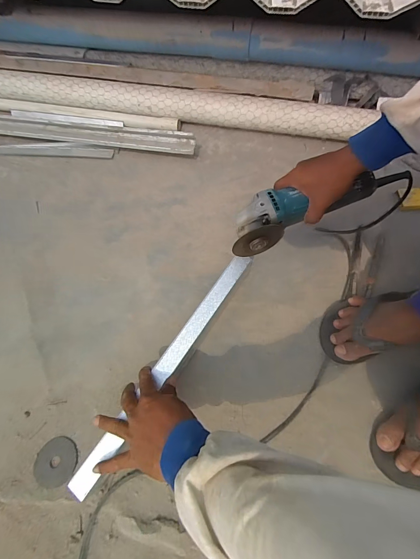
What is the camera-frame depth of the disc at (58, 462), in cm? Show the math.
Edge pixels: (56, 436), (56, 488)
True size across the view ≈ 8.2 cm
Size in the image = 488 - 436 = 52 px
Focal length ≈ 290 px
Distance = focal length · true size / size in the image = 290 · 8.2 / 52 = 45.7 cm
